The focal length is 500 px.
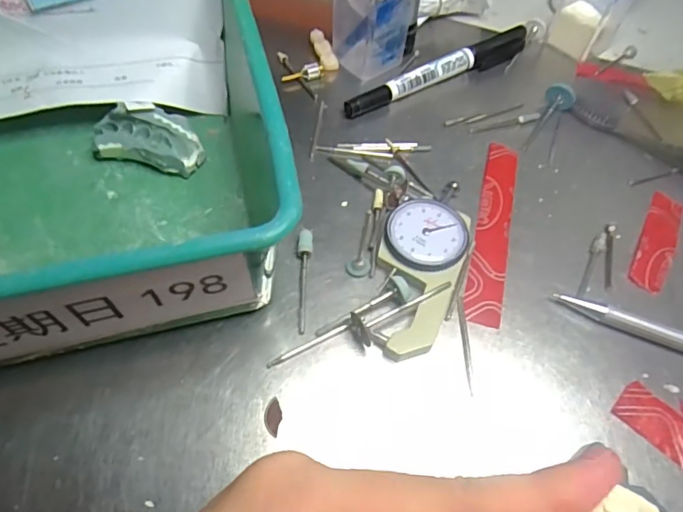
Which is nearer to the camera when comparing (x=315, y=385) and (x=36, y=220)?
(x=315, y=385)

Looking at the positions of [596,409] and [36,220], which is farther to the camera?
[36,220]

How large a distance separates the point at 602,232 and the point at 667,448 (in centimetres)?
10.2

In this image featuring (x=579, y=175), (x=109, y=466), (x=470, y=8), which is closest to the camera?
(x=109, y=466)

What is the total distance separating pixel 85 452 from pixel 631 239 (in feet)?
0.841

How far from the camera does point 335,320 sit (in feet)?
0.694

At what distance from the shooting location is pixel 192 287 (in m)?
0.175

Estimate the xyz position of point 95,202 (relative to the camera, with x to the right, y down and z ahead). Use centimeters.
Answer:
(-11.4, -2.4, 23.0)

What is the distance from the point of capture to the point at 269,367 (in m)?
0.197

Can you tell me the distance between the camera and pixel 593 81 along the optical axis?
0.316 meters

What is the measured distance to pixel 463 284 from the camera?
22.4cm

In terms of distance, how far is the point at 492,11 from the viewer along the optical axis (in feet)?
1.176

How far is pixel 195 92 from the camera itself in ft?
0.867

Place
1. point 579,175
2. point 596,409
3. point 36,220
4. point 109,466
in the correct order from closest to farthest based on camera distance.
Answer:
point 109,466, point 596,409, point 36,220, point 579,175

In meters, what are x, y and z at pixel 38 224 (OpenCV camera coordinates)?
(-0.135, -0.014, 0.223)

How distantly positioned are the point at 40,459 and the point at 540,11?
395 millimetres

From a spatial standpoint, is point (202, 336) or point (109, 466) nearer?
point (109, 466)

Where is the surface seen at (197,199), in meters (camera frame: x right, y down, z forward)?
(-0.069, -0.027, 0.238)

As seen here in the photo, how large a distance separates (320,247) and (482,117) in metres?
0.133

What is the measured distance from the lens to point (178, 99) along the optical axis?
0.258 m

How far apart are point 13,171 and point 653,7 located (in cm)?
55.1

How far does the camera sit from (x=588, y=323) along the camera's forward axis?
0.217 m

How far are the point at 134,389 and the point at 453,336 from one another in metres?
0.130
